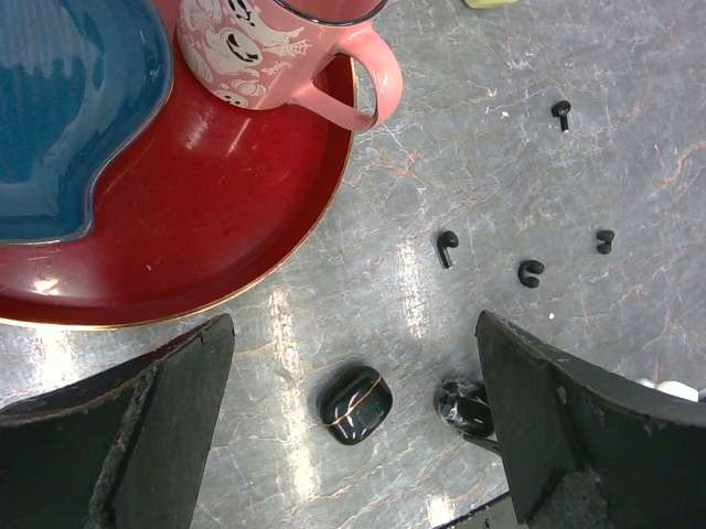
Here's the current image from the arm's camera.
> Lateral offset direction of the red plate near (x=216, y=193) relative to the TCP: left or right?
left
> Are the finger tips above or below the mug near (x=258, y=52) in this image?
below
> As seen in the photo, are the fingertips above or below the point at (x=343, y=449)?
above
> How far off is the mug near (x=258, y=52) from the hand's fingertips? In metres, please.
~0.146 m
